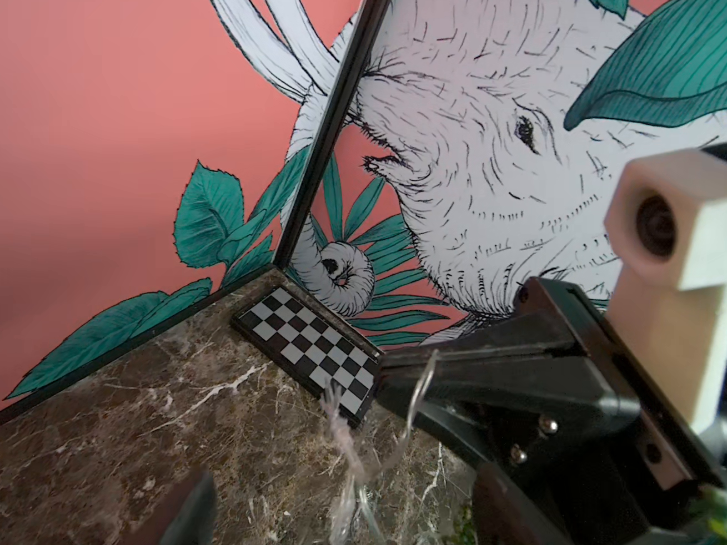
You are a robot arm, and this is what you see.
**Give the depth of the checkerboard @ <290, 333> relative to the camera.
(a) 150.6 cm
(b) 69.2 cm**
(b)

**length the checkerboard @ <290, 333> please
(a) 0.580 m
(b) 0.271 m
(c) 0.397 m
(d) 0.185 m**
(b)

